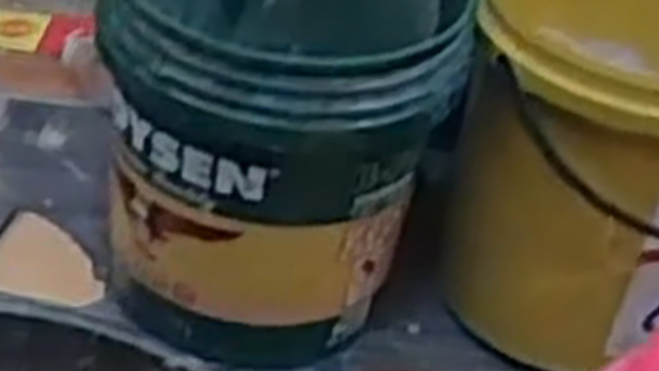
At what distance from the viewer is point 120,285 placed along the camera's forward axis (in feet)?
4.135

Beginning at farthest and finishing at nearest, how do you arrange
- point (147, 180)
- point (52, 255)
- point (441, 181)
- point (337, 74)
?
point (441, 181) → point (52, 255) → point (147, 180) → point (337, 74)

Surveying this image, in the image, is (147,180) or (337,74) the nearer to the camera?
(337,74)

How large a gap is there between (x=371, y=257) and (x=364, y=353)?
10.2 cm

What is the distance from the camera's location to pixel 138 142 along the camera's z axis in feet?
3.734

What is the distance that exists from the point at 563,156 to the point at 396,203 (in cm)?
13.3

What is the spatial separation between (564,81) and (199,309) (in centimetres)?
34.4

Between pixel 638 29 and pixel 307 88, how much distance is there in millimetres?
389

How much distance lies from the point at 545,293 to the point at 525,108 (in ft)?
0.570

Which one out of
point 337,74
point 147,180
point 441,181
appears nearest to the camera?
point 337,74

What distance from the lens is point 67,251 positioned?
130.3 cm

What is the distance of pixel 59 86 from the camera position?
59.99 inches

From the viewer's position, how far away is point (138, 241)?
1.190 metres

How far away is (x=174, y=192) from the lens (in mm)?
1135

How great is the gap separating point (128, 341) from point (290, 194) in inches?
7.10

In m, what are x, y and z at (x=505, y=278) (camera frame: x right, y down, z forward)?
(0.145, 0.078, 1.214)

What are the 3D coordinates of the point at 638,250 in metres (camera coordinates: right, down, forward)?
(0.243, 0.052, 1.178)

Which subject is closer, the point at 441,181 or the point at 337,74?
the point at 337,74

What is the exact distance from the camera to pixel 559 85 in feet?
3.663

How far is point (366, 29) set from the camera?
1.289 meters

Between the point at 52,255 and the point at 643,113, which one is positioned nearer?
the point at 643,113

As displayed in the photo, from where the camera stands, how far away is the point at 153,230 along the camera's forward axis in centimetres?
117.2

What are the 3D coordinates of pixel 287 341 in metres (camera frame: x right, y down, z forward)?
(-0.035, 0.131, 1.214)
